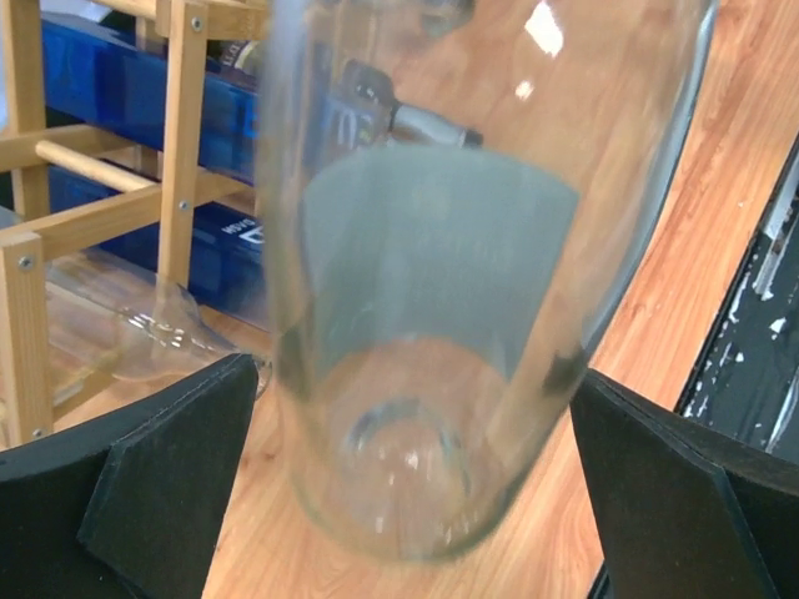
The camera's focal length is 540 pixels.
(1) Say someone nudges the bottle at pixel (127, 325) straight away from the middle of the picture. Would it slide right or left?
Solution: left
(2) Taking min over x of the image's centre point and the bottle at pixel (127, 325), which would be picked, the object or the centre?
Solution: the object
